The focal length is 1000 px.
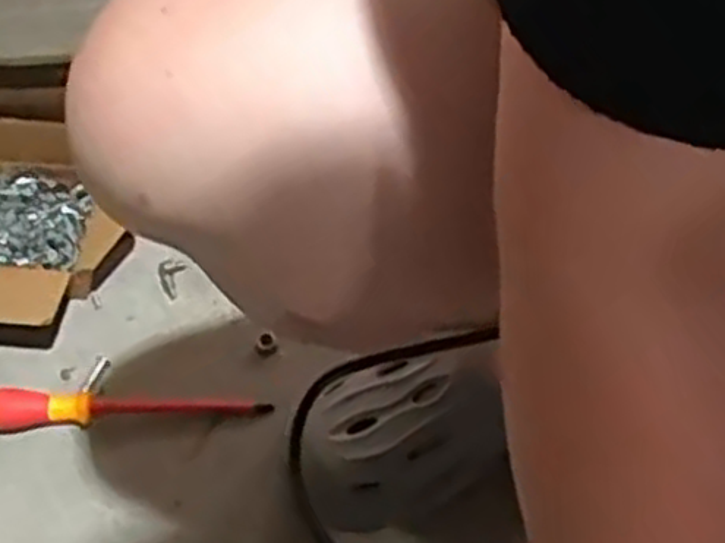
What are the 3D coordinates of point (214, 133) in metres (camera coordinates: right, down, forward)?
(-0.057, -0.053, 0.377)

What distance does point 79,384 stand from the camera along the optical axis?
0.830 meters

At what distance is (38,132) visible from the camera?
0.861m

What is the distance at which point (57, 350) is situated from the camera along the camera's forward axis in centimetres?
85.6

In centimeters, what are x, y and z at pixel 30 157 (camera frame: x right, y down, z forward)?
(-30.2, -10.3, 88.4)

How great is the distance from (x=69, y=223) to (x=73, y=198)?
0.089ft

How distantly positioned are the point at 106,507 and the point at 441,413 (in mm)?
279

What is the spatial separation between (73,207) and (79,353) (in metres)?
0.140

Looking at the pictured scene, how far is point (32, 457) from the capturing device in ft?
2.658

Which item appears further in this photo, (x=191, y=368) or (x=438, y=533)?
(x=191, y=368)

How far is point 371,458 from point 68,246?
34.2 cm

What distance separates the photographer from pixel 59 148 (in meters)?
0.881

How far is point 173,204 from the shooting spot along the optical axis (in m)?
0.391

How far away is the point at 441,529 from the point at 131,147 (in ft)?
1.563

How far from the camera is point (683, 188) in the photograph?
11.78 inches

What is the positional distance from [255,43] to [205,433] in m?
0.497

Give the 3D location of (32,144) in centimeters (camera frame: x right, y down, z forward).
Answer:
(-29.5, -11.3, 87.0)

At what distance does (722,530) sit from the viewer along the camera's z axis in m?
0.338

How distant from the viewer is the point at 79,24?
2.534 ft
